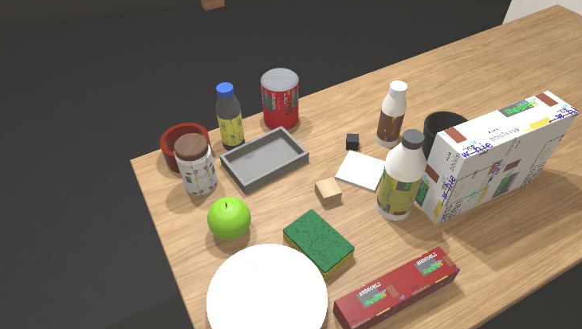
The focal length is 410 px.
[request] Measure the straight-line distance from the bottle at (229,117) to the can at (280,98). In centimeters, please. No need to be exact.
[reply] 11 centimetres.
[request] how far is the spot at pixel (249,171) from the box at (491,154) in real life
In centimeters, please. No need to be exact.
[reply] 41 centimetres.
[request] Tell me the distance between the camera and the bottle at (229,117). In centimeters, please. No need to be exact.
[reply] 74 centimetres.
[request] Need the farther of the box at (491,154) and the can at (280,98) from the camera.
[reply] The can.
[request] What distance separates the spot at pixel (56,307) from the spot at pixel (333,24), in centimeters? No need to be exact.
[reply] 195 centimetres.
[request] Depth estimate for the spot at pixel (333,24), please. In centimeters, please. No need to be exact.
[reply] 236 centimetres.
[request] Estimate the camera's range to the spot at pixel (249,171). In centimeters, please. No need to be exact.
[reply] 77 centimetres.
